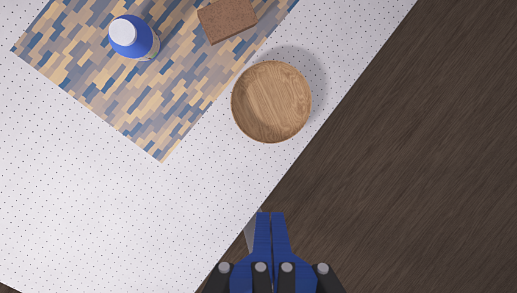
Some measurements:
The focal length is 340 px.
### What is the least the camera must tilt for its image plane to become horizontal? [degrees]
15

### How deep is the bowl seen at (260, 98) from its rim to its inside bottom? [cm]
3.4

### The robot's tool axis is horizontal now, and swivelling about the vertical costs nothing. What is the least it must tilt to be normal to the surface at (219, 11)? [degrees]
90

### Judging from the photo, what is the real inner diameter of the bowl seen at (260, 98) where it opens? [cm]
13.6

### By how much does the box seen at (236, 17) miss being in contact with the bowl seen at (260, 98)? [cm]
5.5

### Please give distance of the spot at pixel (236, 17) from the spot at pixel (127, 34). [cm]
17.7

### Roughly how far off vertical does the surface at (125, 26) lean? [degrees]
90

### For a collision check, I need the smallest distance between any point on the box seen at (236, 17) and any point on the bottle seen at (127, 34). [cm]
7.1

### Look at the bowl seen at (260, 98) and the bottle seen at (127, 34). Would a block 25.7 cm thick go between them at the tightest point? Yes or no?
No.

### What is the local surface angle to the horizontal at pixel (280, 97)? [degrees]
0

